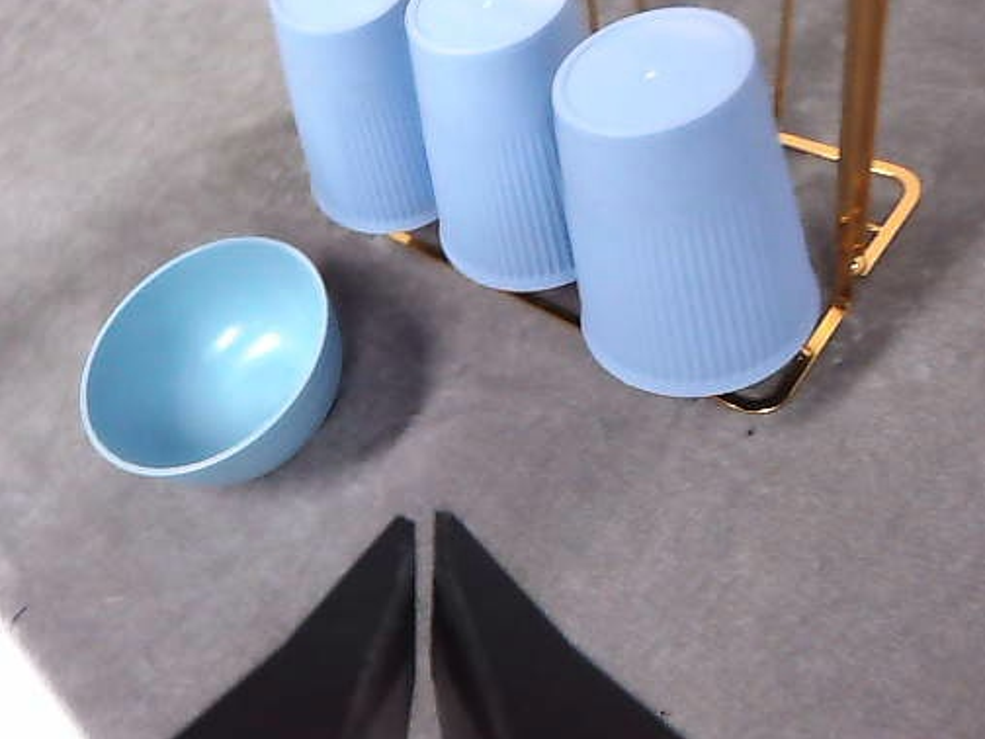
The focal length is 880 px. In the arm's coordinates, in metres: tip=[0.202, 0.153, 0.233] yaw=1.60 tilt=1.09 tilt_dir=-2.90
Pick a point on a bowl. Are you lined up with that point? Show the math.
Bowl: pixel (212, 374)
Going straight down, the gripper lands: below the image
Error right in the image ≈ -0.180 m
Error up in the image ≈ 0.199 m
Image right, in the arm's axes = (cos(yaw), sin(yaw)) = (cos(1.60), sin(1.60)) = (-0.029, 1.000)
Image up, in the arm's axes = (-sin(yaw), cos(yaw)) = (-1.000, -0.029)
Move = error right × image right + error up × image up = -0.180 × (-0.029, 1.000) + 0.199 × (-1.000, -0.029) = (-0.194, -0.186) m
Goal = tip + move = (0.202, 0.153) + (-0.194, -0.186) = (0.008, -0.033) m
Length of the move = √((-0.194)² + (-0.186)²) = 0.269 m
Lined up (within 0.02 m)? 0.269 ≥ 0.02, so no
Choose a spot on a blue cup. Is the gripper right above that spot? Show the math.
Blue cup: pixel (698, 282)
Going straight down, the gripper lands: below the image
Error right in the image ≈ 0.047 m
Error up in the image ≈ 0.127 m
Image right, in the arm's axes = (cos(yaw), sin(yaw)) = (cos(1.60), sin(1.60)) = (-0.029, 1.000)
Image up, in the arm's axes = (-sin(yaw), cos(yaw)) = (-1.000, -0.029)
Move = error right × image right + error up × image up = 0.047 × (-0.029, 1.000) + 0.127 × (-1.000, -0.029) = (-0.128, 0.043) m
Goal = tip + move = (0.202, 0.153) + (-0.128, 0.043) = (0.074, 0.196) m
Length of the move = √((-0.128)² + 0.043²) = 0.135 m
Lined up (within 0.02 m)? 0.135 ≥ 0.02, so no
